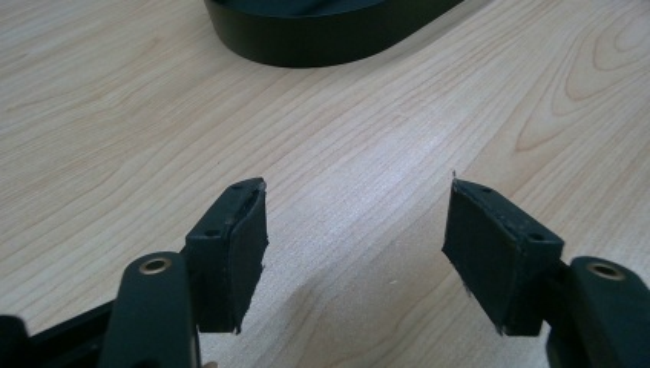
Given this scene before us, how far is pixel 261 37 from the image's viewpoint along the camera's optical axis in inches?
7.28

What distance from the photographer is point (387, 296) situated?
0.117m

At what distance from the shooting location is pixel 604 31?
189 millimetres

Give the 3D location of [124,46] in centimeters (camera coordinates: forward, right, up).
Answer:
(22.5, -13.6, 9.4)

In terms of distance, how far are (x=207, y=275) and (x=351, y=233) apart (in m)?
0.070

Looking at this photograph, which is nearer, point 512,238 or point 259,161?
point 512,238

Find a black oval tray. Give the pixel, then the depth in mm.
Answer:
(307, 42), 181 mm

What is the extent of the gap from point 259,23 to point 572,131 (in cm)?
16.3

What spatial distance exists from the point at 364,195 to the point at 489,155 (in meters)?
0.059

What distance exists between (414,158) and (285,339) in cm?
9.2

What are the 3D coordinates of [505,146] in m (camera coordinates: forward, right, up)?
(0.149, 0.081, 0.017)

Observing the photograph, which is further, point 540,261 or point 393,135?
point 393,135

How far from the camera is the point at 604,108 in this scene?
0.513 ft

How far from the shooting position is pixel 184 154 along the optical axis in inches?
6.45

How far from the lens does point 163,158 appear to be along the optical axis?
164 millimetres

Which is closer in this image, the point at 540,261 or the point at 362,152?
the point at 540,261

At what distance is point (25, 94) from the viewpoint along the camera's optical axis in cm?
20.3

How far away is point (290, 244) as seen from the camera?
0.132m
